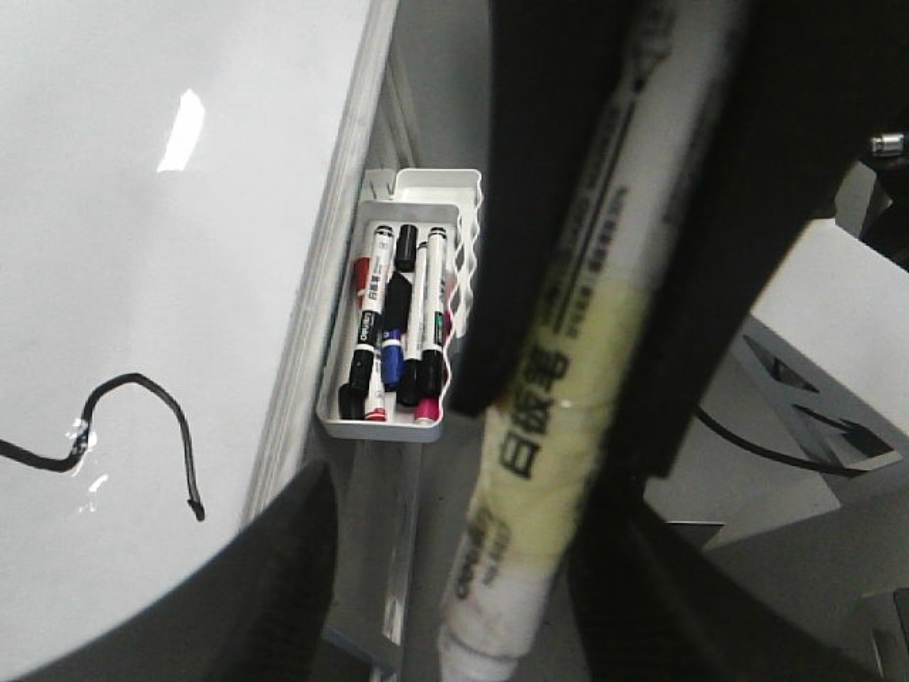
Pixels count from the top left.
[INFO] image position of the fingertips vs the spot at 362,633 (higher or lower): higher
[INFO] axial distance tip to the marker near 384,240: 16.9 inches
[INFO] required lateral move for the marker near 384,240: left
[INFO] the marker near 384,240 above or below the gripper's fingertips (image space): above
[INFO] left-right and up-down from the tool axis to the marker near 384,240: left by 1.9 inches and down by 2.6 inches
